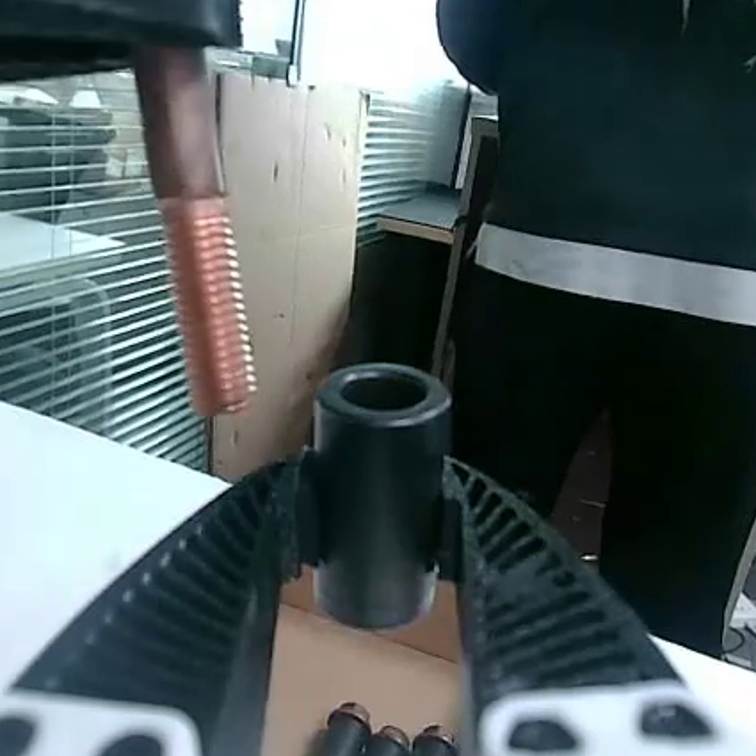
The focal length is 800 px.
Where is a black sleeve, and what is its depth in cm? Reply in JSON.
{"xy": [381, 493], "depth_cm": 12.8}
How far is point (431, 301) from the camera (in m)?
2.00
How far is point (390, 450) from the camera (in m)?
0.12
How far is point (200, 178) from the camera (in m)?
0.12
